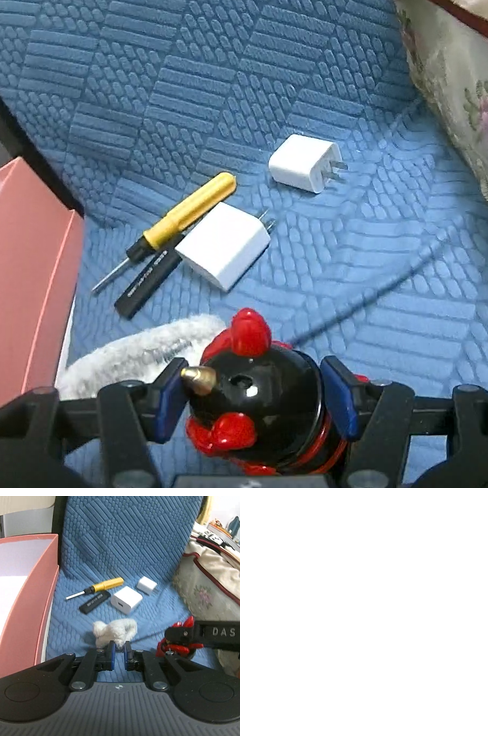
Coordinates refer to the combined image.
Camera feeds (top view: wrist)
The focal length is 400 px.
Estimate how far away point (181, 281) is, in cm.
29.9
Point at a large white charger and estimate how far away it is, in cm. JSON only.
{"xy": [224, 247], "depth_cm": 27.1}
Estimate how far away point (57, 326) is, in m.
0.329
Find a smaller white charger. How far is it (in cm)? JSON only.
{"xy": [303, 162], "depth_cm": 29.1}
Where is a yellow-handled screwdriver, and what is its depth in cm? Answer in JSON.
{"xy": [174, 222], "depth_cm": 32.3}
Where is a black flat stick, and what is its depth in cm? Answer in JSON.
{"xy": [146, 282], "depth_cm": 30.2}
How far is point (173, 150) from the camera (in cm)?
33.1
